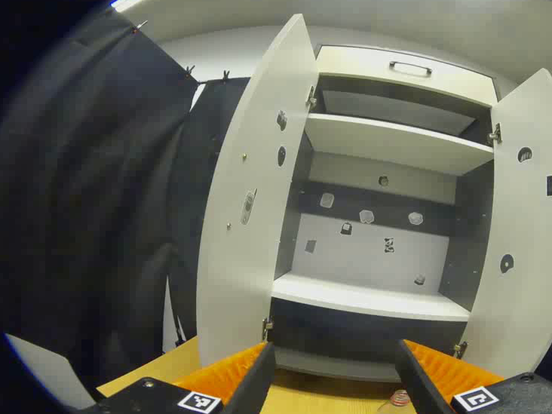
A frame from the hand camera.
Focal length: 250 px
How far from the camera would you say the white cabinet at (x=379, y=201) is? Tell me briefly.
About 72 centimetres from the camera.
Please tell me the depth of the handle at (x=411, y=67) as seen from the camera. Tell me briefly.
I'd estimate 49 centimetres.
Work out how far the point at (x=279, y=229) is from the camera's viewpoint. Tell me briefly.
Maybe 49 centimetres.
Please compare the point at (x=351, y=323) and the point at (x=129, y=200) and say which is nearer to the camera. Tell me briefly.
Looks like the point at (x=351, y=323).
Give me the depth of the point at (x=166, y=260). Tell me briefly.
93 centimetres from the camera.
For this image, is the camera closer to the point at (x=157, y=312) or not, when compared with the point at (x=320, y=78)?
No.
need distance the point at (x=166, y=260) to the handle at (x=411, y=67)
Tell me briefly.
Roughly 116 centimetres.
